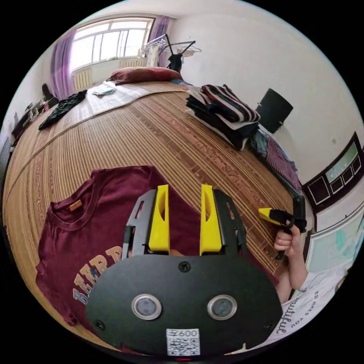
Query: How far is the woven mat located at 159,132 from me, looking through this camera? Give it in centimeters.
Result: about 42.2 cm
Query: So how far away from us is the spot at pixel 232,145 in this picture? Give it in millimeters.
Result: about 459 mm
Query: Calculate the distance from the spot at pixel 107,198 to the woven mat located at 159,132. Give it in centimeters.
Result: about 33.1 cm
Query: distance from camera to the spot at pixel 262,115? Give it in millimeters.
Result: about 1471 mm
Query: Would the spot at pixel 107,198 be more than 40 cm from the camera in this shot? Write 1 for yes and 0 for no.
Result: 0
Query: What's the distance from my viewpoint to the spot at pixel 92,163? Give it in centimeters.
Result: about 28.8 cm
